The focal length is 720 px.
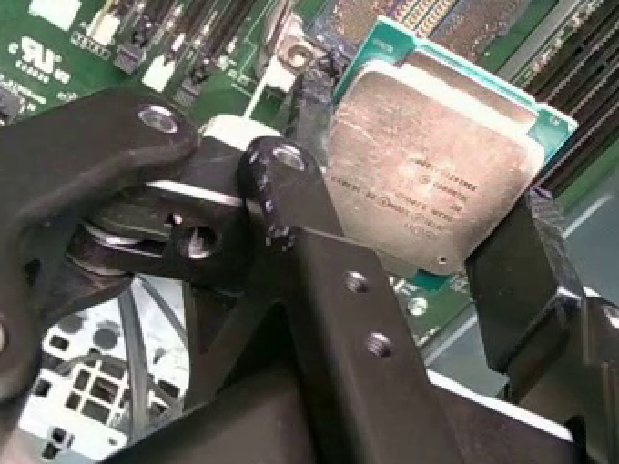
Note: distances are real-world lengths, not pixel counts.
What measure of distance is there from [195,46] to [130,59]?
0.069 feet

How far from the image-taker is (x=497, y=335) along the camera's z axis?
0.423 ft

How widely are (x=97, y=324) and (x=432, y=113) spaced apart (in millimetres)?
232

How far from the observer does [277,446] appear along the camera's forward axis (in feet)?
0.237

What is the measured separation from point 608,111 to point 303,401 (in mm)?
194

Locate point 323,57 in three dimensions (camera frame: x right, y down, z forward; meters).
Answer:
(0.005, -0.056, 0.228)

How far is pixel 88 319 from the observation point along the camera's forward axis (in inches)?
12.79

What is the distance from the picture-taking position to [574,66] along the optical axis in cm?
22.4

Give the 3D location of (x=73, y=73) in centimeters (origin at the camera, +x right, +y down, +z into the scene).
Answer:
(-7.8, -5.3, 24.4)

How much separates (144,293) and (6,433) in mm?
253

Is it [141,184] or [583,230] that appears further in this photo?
[583,230]

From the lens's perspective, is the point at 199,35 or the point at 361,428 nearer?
the point at 361,428

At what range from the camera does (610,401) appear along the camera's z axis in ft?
0.302

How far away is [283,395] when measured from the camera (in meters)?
0.078

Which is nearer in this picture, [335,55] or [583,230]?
[335,55]

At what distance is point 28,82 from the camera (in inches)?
9.72

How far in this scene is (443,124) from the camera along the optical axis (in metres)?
0.135

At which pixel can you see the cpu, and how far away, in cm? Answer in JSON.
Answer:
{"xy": [432, 166], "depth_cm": 13.9}
